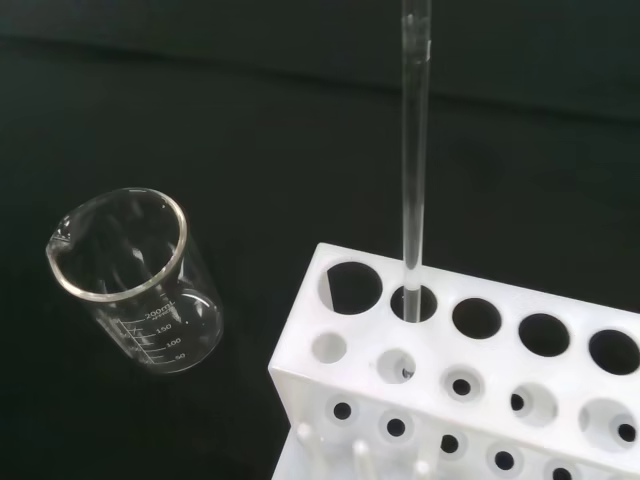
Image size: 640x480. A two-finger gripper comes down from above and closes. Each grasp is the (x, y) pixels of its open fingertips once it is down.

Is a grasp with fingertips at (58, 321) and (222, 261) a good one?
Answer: Yes

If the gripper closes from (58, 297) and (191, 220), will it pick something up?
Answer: Yes

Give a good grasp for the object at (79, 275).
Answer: [[58, 316], [210, 228]]

